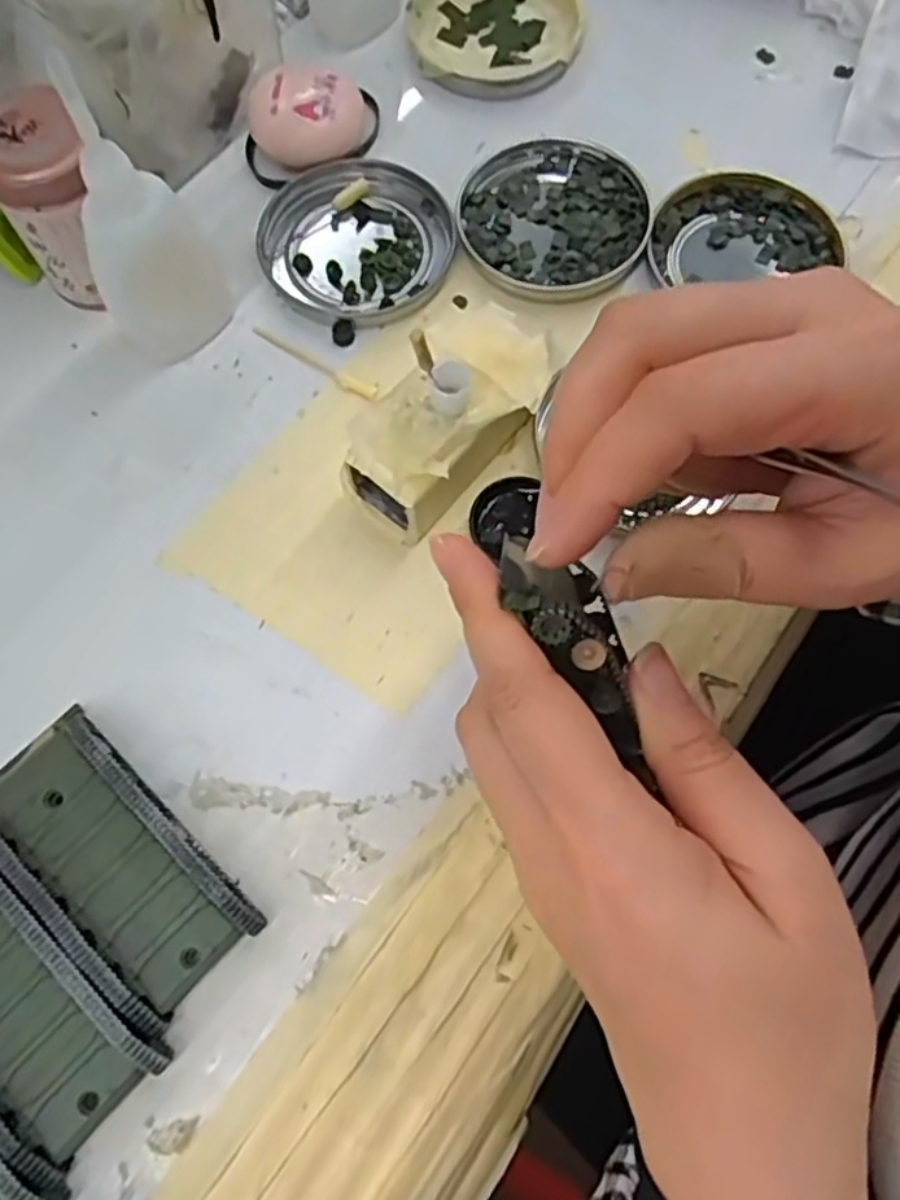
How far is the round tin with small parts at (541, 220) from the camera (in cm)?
33.2
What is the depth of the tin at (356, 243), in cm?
33.0
